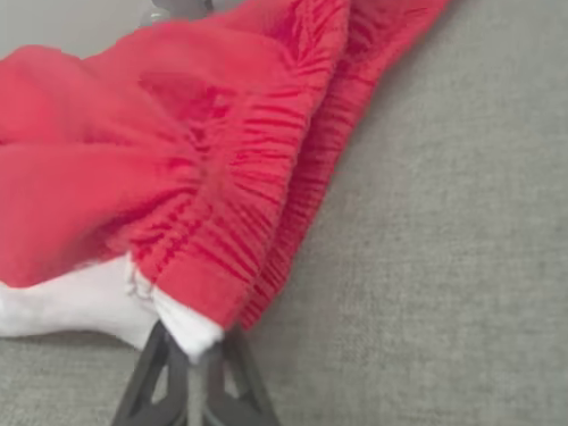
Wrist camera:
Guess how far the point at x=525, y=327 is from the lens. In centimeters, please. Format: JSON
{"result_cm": 14.7}
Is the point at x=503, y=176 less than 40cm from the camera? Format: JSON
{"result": true}
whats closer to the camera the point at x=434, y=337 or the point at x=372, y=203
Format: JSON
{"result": "point at x=434, y=337"}
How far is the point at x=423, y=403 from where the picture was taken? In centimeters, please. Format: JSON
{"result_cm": 14.0}
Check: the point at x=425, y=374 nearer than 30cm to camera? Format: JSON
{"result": true}
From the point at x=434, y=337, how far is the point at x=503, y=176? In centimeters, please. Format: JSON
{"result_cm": 5.2}
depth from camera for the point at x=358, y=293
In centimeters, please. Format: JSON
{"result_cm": 16.5}
